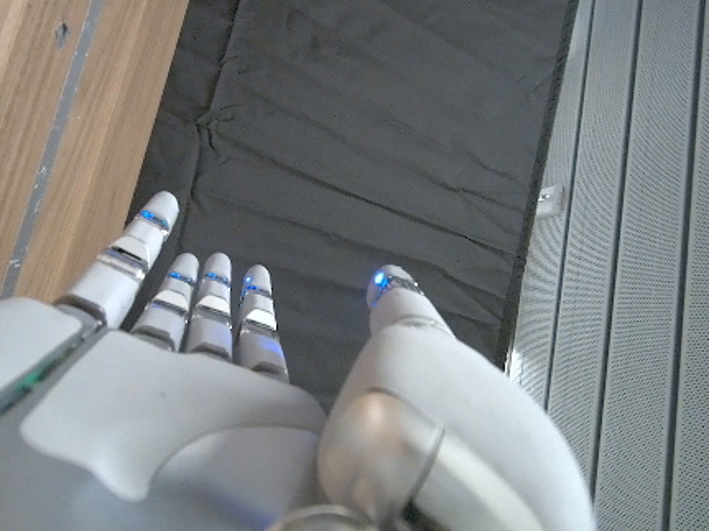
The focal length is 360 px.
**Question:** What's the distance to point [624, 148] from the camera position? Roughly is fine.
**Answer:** 6 feet

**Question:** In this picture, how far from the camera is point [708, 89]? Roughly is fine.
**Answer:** 5 feet

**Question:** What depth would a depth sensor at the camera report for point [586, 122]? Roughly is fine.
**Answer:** 6 feet

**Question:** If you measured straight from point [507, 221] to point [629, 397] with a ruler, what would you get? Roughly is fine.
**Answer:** 3 feet

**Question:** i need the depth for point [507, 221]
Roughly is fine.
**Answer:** 3 feet

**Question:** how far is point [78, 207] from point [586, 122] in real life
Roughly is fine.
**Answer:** 7 feet

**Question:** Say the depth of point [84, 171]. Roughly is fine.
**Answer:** 1 foot

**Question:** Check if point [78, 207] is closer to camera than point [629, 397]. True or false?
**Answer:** true

